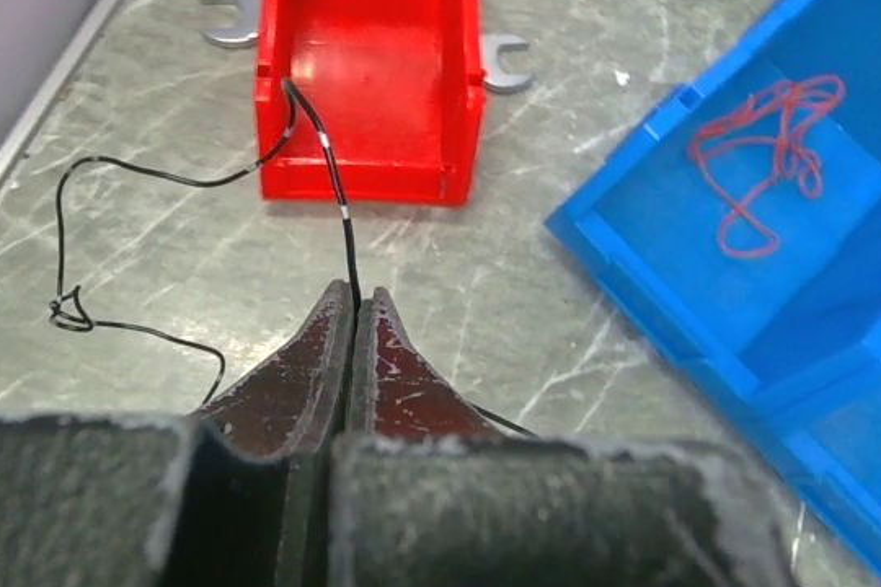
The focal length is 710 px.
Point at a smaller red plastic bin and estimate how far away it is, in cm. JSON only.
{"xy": [367, 0], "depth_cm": 47.4}
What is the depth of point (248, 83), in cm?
45.6
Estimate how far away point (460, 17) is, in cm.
39.5
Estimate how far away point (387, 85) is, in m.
0.459
